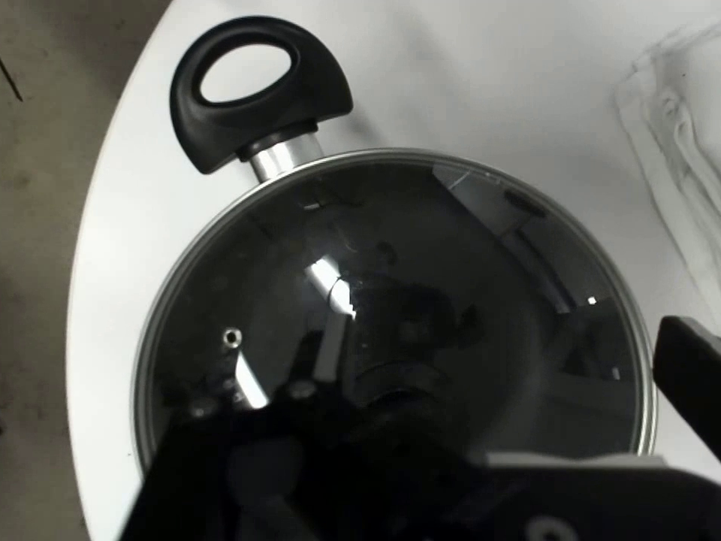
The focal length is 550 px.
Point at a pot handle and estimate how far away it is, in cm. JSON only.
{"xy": [233, 128], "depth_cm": 24.1}
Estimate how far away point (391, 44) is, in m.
0.345
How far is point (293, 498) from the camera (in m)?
0.113
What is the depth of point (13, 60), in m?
1.080
